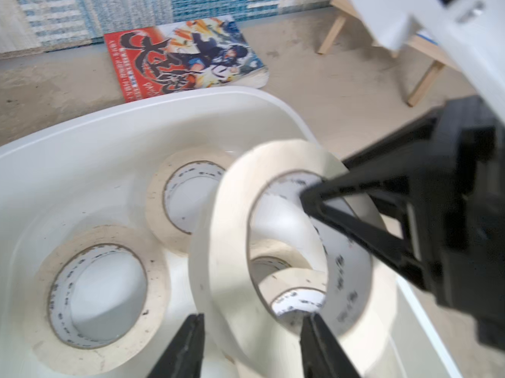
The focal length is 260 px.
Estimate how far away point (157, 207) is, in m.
0.255
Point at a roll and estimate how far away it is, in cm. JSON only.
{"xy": [205, 162], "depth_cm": 28.5}
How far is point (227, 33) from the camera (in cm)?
39.9
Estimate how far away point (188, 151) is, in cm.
28.9
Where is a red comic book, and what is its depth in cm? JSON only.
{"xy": [185, 55], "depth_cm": 36.8}
